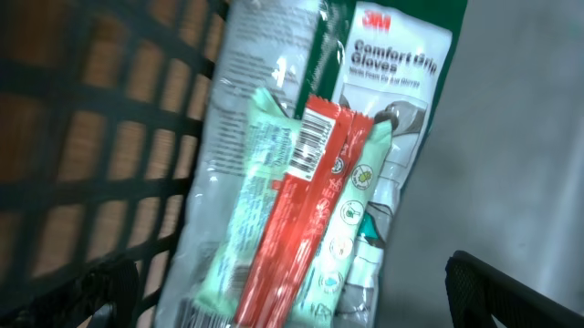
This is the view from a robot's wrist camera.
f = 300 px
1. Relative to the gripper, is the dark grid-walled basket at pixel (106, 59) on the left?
Yes.
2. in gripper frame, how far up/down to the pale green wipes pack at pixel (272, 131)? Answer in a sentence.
The TCP, moving up or down in the gripper's own frame to center on the pale green wipes pack at pixel (272, 131), needs to go 2.0 centimetres up.
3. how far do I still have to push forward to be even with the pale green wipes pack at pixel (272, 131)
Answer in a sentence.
In the pointing direction, the distance still to close between the jaws and the pale green wipes pack at pixel (272, 131) is 7.3 centimetres.
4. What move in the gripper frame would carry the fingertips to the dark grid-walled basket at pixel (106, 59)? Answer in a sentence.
In the end effector's own frame, reaching the dark grid-walled basket at pixel (106, 59) takes a move of 6.9 centimetres left, 5.9 centimetres up and 4.5 centimetres forward.
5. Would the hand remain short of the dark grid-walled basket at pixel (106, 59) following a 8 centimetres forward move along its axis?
No.
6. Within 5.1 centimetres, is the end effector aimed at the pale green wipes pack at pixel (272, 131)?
Yes.
